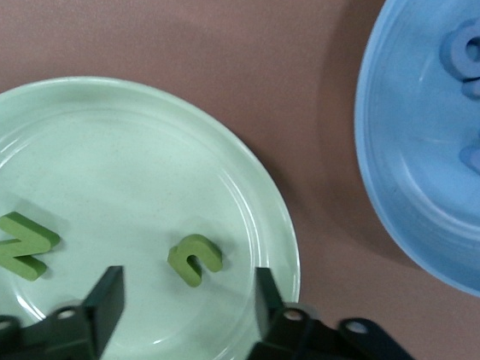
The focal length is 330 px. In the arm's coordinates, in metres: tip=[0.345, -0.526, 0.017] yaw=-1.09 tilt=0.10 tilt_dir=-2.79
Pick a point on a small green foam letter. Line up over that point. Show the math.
Small green foam letter: pixel (196, 246)
Going straight down, the gripper lands at: (190, 280)
Error right in the picture: about 0.003 m
Error up in the picture: about 0.020 m
Picture right, in the arm's axes = (cos(yaw), sin(yaw)) = (cos(-1.09), sin(-1.09)) = (0.462, -0.887)
Picture up, in the arm's axes = (-sin(yaw), cos(yaw)) = (0.887, 0.462)
Move = error right * picture right + error up * picture up = 0.003 * (0.462, -0.887) + 0.020 * (0.887, 0.462) = (0.019, 0.007) m
Target = tip + move = (0.345, -0.526) + (0.019, 0.007) = (0.364, -0.519) m
Distance to move = sqrt(0.019^2 + 0.007^2) = 0.02025 m
Already lined up (within 0.02 m)? 0.02025 >= 0.02, so no
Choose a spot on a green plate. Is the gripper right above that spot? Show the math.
Green plate: pixel (110, 161)
Going straight down, the gripper lands at: (190, 280)
Error right in the picture: about -0.040 m
Error up in the picture: about 0.064 m
Picture right, in the arm's axes = (cos(yaw), sin(yaw)) = (cos(-1.09), sin(-1.09)) = (0.462, -0.887)
Picture up, in the arm's axes = (-sin(yaw), cos(yaw)) = (0.887, 0.462)
Move = error right * picture right + error up * picture up = -0.040 * (0.462, -0.887) + 0.064 * (0.887, 0.462) = (0.038, 0.065) m
Target = tip + move = (0.345, -0.526) + (0.038, 0.065) = (0.383, -0.461) m
Distance to move = sqrt(0.038^2 + 0.065^2) = 0.075 m
Lined up (within 0.02 m)? 0.075 >= 0.02, so no
